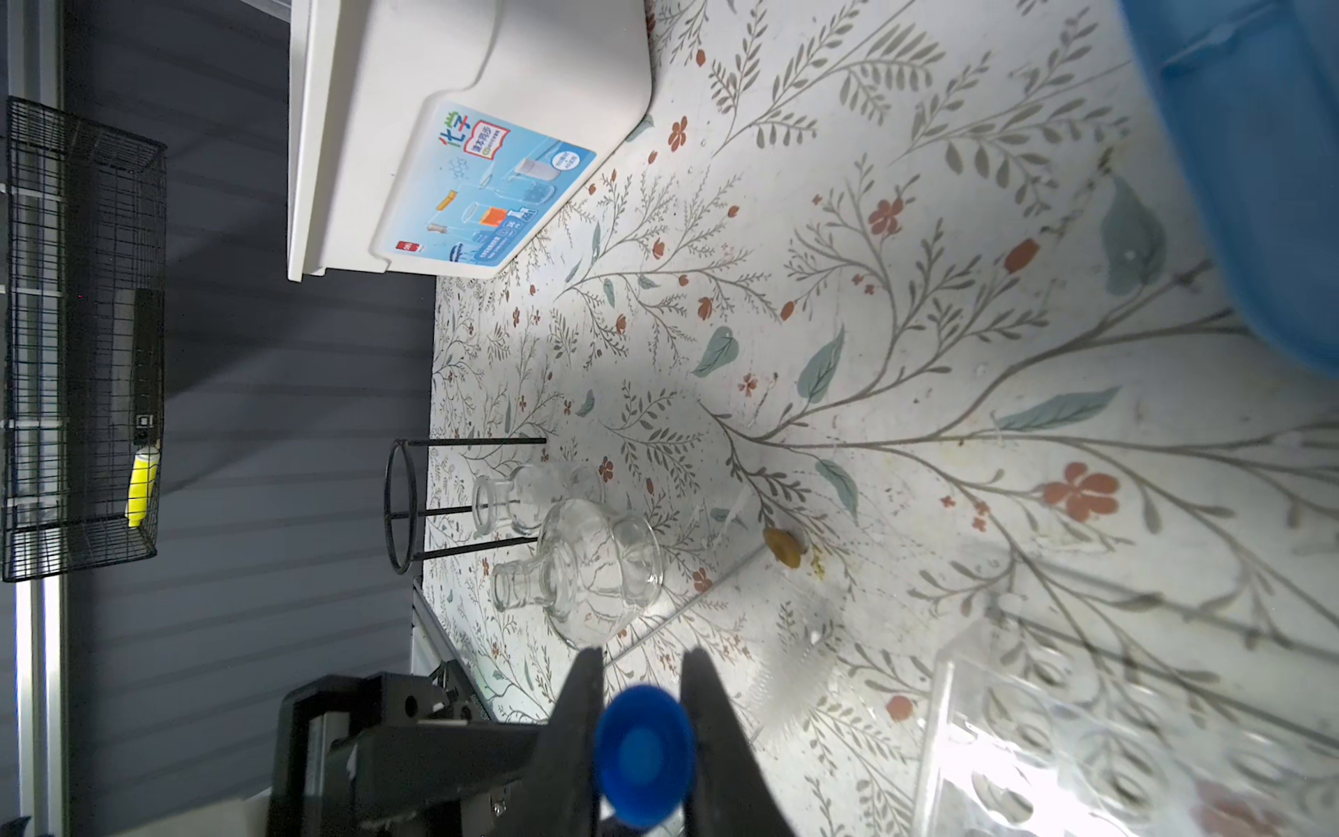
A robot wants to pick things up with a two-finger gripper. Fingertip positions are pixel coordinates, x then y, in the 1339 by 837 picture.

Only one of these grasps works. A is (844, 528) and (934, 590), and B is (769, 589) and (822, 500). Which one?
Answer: B

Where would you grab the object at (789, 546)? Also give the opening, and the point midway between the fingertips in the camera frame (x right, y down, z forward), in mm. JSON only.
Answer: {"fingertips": [[771, 567], [812, 518]], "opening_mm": 32, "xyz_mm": [64, 56, 205]}

